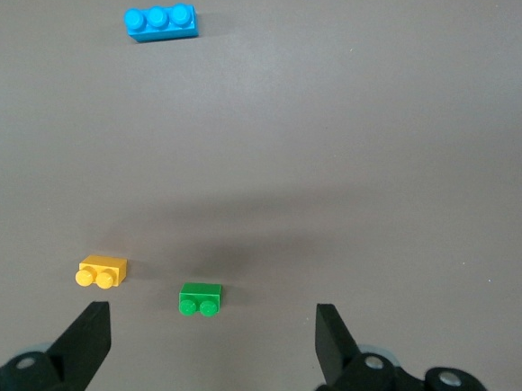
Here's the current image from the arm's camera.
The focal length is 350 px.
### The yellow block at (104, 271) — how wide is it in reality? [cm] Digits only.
7.3

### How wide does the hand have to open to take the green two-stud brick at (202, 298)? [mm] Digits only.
65

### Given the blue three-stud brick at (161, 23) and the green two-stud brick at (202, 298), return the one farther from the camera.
green two-stud brick

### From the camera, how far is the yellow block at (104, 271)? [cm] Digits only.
53.2

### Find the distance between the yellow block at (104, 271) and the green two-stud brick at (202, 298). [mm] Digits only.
154

